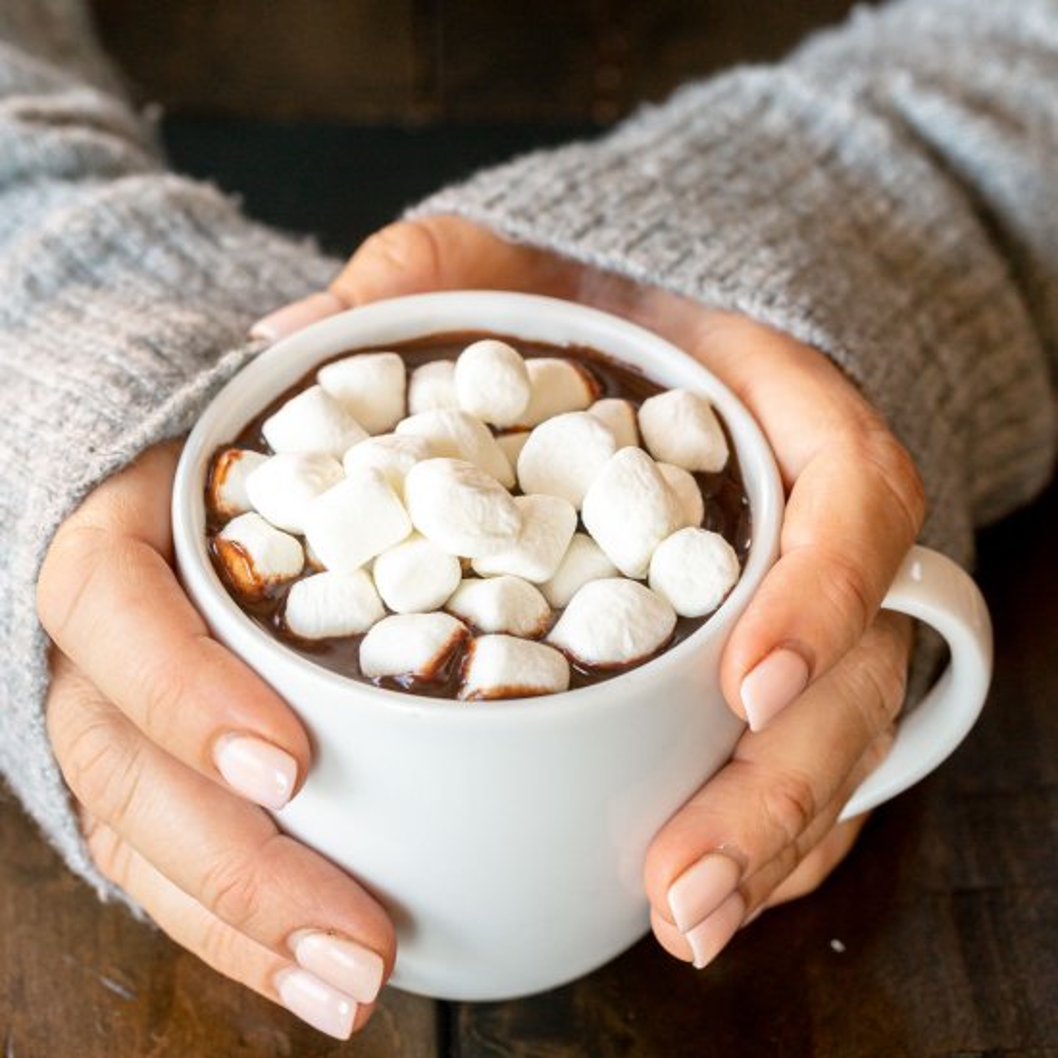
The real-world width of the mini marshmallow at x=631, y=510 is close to 1.5 centimeters.
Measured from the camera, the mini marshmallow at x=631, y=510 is 32.8 centimeters away.
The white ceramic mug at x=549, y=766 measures 10.4 centimeters across.
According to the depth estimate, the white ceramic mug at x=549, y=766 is 31.1 centimeters from the camera.
